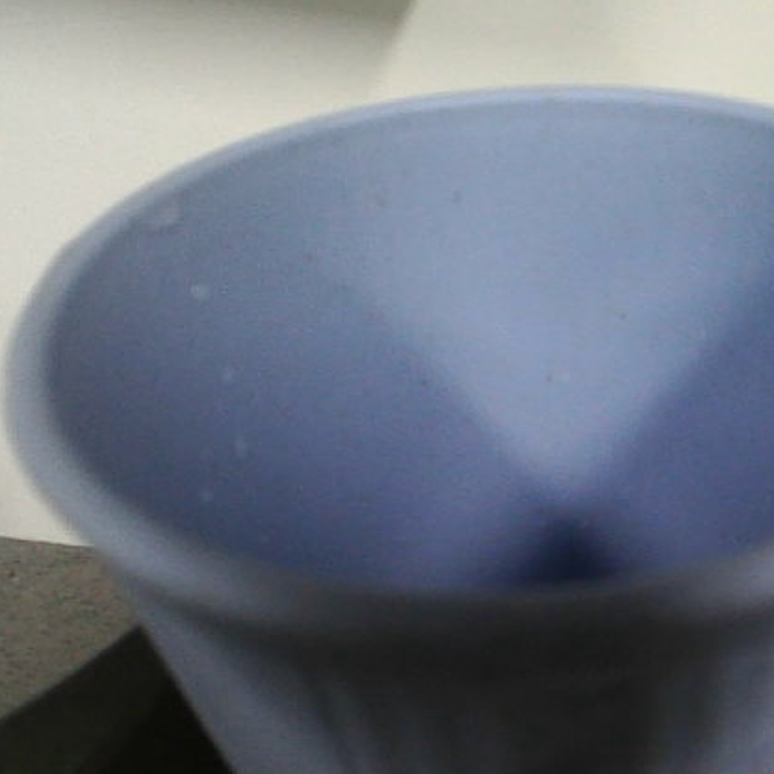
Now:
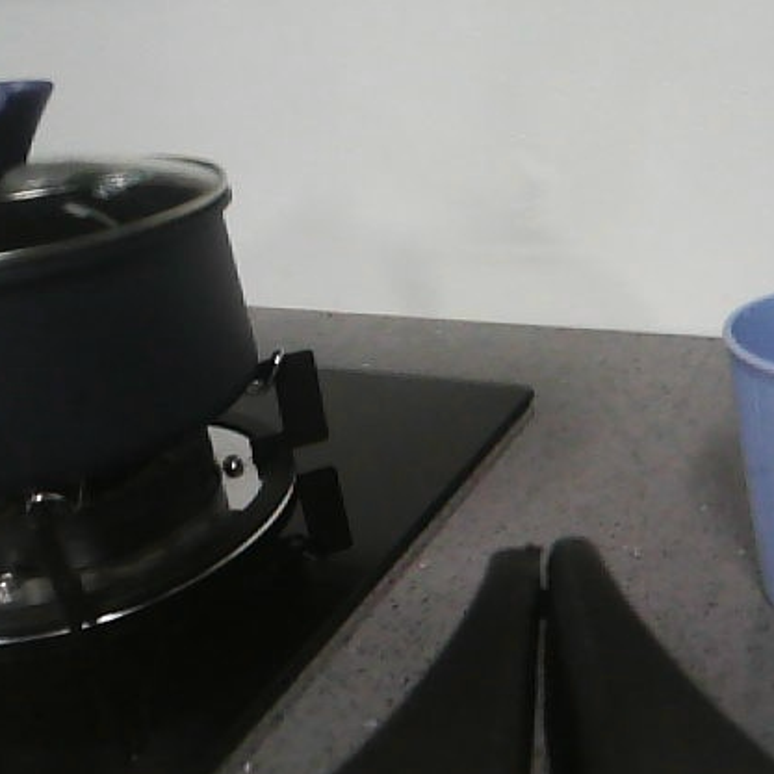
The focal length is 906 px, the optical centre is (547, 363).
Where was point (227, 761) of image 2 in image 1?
out of view
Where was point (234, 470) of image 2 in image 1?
out of view
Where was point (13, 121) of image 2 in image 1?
out of view
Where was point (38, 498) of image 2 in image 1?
out of view
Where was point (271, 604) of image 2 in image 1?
out of view
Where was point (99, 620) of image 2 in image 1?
out of view
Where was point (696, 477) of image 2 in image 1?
out of view
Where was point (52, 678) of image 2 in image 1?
out of view
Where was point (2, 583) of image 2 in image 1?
out of view
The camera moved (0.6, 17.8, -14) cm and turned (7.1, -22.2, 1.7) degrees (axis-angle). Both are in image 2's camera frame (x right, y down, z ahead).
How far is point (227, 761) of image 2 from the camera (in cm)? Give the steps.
In image 1: out of view, so can't triangulate
Depth ≈ 28.8 cm
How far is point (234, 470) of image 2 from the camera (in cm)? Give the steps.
In image 1: out of view, so can't triangulate
Depth ≈ 43.2 cm
